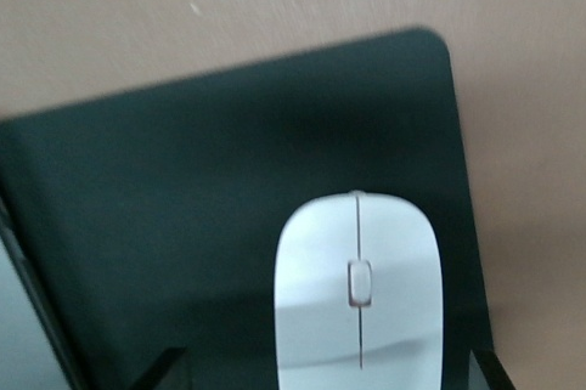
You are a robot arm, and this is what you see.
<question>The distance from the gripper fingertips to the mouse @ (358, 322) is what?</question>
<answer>1.7 cm.</answer>
